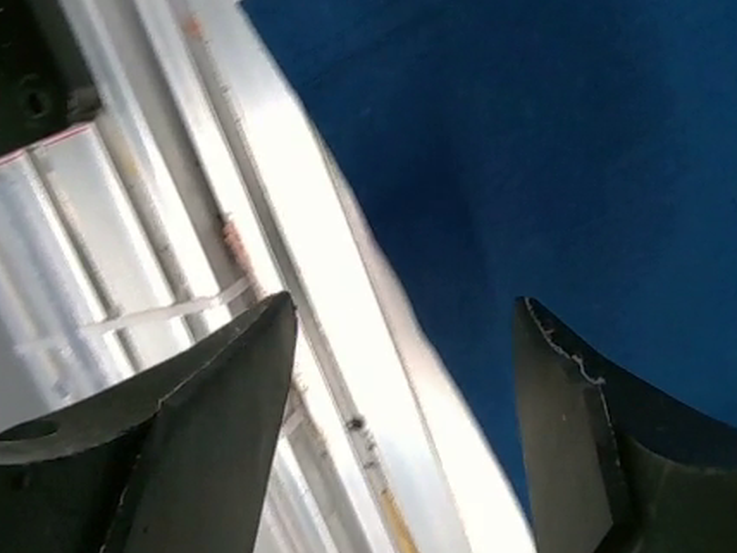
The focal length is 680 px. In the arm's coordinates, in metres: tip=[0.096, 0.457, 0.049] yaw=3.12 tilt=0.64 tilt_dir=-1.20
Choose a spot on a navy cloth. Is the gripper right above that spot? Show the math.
Navy cloth: at (694, 140)
Going straight down, the gripper lands at: (433, 272)
Error right in the picture: about 0.058 m
Error up in the picture: about 0.038 m
Picture right, in the arm's axes = (cos(yaw), sin(yaw)) = (cos(3.12), sin(3.12)) = (-1.000, 0.022)
Picture up, in the arm's axes = (-sin(yaw), cos(yaw)) = (-0.022, -1.000)
Move = error right * picture right + error up * picture up = 0.058 * (-1.000, 0.022) + 0.038 * (-0.022, -1.000) = (-0.059, -0.037) m
New position = tip + move = (0.096, 0.457) + (-0.059, -0.037) = (0.037, 0.420) m
Distance to move = sqrt((-0.059)^2 + (-0.037)^2) = 0.070 m
Lined up (within 0.02 m)? 0.070 >= 0.02, so no
